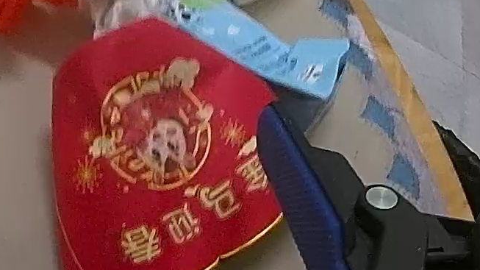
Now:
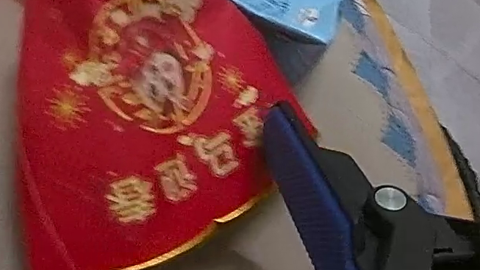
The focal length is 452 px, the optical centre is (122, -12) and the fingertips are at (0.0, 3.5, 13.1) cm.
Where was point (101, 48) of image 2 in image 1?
[108, 125]
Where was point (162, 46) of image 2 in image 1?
[166, 114]
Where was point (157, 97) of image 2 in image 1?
[160, 159]
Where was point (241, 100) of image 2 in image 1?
[243, 150]
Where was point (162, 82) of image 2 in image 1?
[165, 145]
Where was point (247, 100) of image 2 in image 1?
[249, 149]
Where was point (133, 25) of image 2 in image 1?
[136, 102]
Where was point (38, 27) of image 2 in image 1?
[62, 110]
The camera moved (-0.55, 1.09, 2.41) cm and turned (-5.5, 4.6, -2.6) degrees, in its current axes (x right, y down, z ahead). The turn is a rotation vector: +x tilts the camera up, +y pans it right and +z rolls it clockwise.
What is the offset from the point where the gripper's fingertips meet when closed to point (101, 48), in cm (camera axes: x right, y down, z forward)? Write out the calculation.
Match in image 1: (108, 125)
Lens distortion: too large to triangulate
Estimated depth ≈ 11.1 cm
Right of the camera = (x - centre x) · depth / focal length = (101 - 122) · 11.1 / 452 = -0.5 cm
Down from the camera = (y - centre y) · depth / focal length = (48 - (-12)) · 11.1 / 452 = 1.5 cm
From the fingertips = (right, down, depth) - fingertips = (-0.5, 1.5, 11.1) - (0.0, 3.5, 13.1) = (-0.5, -2.0, -2.0) cm
Is that point where the fingertips would close? no
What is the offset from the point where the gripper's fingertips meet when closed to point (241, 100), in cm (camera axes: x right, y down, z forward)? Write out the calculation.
Match in image 1: (243, 150)
Lens distortion: too large to triangulate
Estimated depth ≈ 11.4 cm
Right of the camera ≈ 3.2 cm
Down from the camera ≈ 3.0 cm
From the fingertips = (right, down, depth) - fingertips = (3.2, 3.0, 11.4) - (0.0, 3.5, 13.1) = (3.2, -0.5, -1.7) cm
Is that point where the fingertips would close? maybe
